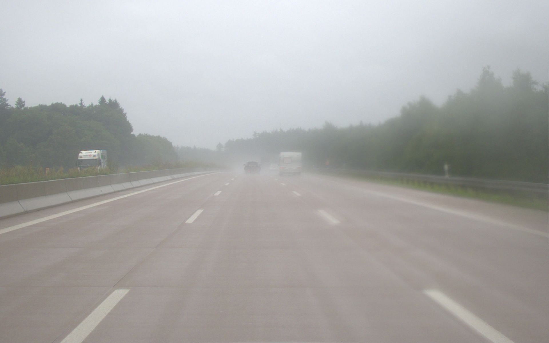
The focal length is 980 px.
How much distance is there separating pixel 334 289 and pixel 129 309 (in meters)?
2.73

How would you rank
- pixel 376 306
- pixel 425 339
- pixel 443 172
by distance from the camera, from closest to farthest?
1. pixel 425 339
2. pixel 376 306
3. pixel 443 172

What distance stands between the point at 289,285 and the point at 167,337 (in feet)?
11.8

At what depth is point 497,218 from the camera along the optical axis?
82.4ft

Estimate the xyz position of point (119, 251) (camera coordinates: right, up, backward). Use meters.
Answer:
(-2.54, -1.38, -16.30)

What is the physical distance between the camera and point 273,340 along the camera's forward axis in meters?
8.09

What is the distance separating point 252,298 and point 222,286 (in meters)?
1.01

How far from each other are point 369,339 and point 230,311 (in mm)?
2009

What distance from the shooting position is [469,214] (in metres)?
27.1

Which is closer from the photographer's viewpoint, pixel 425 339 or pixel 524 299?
pixel 425 339

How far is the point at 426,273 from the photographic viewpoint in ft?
42.5

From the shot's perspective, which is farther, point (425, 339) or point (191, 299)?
point (191, 299)

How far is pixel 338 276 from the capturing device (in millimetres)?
12554

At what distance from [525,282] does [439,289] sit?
5.00ft

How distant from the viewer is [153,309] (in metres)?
9.91

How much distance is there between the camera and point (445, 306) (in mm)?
10011

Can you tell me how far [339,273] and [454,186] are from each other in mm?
35318

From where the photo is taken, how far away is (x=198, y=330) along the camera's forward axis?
874cm

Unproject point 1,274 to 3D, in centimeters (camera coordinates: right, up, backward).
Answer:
(-356, -139, -1286)

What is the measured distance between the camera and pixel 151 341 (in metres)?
8.41

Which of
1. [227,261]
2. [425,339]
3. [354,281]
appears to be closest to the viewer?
[425,339]

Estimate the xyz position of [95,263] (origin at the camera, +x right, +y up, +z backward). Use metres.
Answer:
(-2.51, -1.35, -13.89)

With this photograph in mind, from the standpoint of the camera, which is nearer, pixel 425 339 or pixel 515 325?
pixel 425 339
